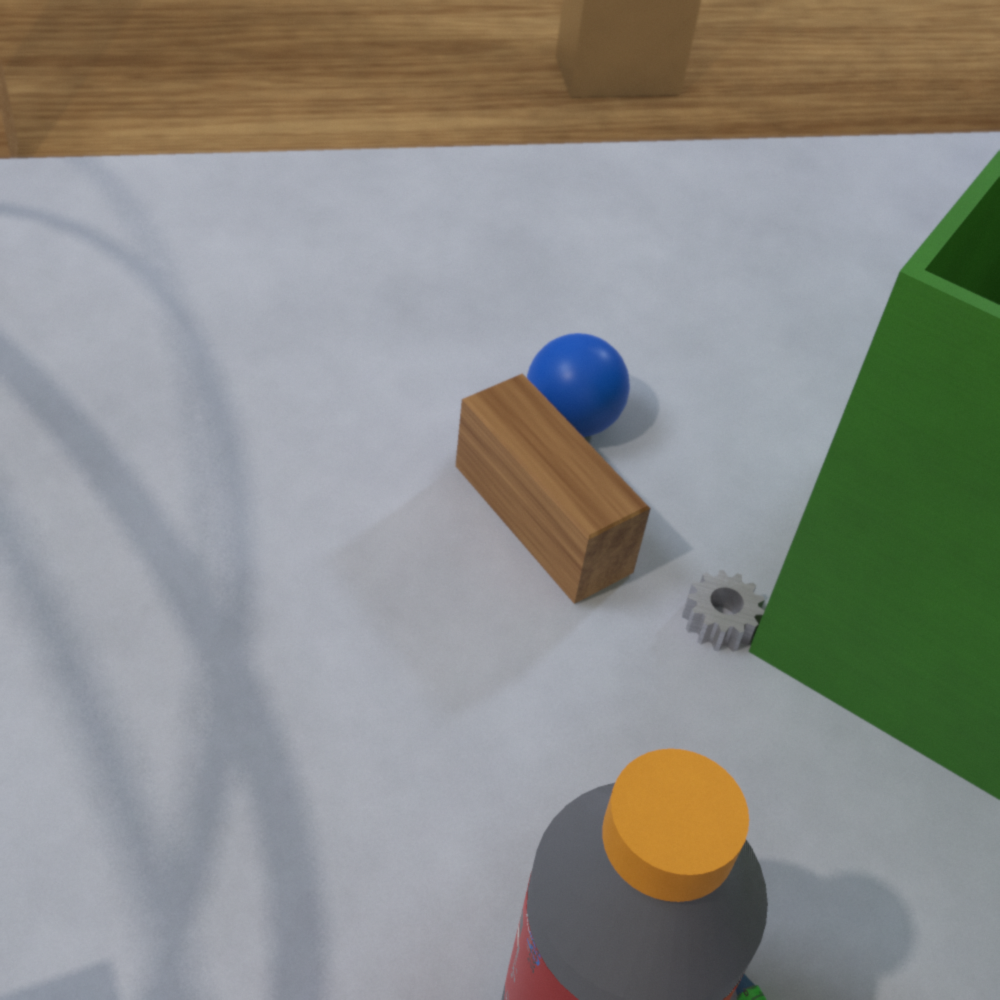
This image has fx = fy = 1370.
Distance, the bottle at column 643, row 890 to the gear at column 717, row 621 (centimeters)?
~18.4 cm

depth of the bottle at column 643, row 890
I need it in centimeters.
~29.4 cm

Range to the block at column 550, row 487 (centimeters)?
~46.6 cm

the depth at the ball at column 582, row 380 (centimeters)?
~50.6 cm

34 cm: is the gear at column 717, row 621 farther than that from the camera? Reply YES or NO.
YES

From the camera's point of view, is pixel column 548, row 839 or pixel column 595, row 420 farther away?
Pixel column 595, row 420

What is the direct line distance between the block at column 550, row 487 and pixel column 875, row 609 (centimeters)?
~11.4 cm

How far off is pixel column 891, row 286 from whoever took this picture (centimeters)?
~61.4 cm

